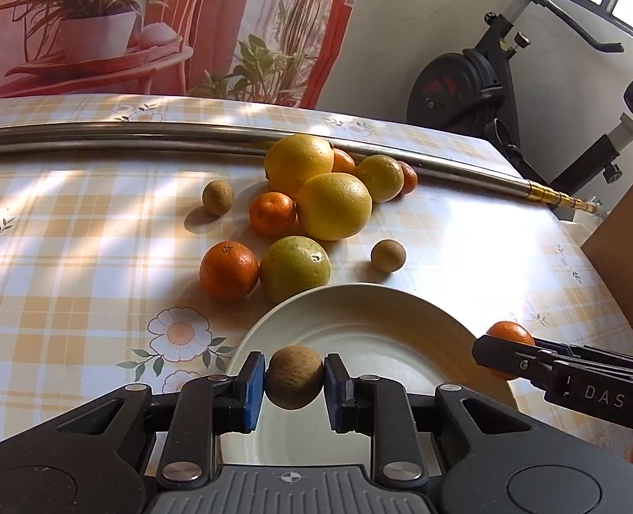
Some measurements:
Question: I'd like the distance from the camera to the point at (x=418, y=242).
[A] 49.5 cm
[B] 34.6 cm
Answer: [B]

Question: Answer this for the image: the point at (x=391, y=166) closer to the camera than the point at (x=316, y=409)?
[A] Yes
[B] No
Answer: [B]

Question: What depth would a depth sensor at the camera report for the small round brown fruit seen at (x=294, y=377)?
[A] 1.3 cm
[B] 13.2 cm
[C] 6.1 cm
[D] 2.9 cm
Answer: [B]

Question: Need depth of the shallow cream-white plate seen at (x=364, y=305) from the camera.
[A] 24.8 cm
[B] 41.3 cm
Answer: [A]

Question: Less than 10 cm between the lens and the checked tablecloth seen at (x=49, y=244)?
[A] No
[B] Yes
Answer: [A]

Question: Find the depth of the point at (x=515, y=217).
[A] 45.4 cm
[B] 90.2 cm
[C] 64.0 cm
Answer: [A]

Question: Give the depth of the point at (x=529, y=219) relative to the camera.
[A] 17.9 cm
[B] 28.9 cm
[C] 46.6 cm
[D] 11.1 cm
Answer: [C]

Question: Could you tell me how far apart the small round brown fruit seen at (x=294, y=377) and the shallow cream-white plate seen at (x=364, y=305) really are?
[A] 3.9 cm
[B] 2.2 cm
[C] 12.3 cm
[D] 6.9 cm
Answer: [C]

